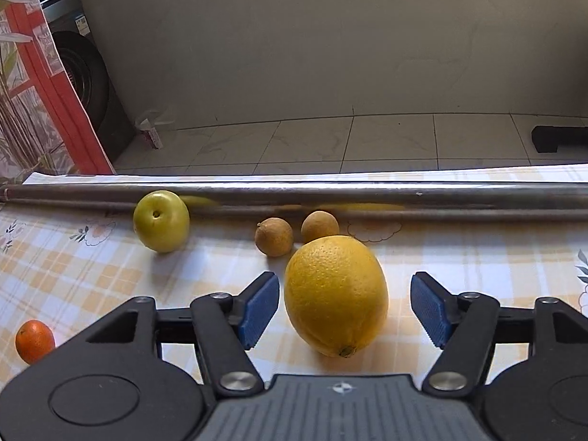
<question>If the yellow lemon and the green apple were lined up directly in front of the lens without changing how far each is from it, which would be at least partly hidden, the yellow lemon or the green apple?</question>
<answer>the green apple</answer>
<question>If the arm slides the green apple to the right in the image, does that move it away from or toward the yellow lemon?</question>
<answer>toward</answer>
<question>If you stood behind the camera looking the way it points, which hand would be on the side of the green apple: right or left?</question>
<answer>left</answer>
<question>Which of the green apple or the yellow lemon would a ball rolled straight from the camera at constant speed take longer to hit, if aimed at each in turn?</question>
<answer>the green apple</answer>
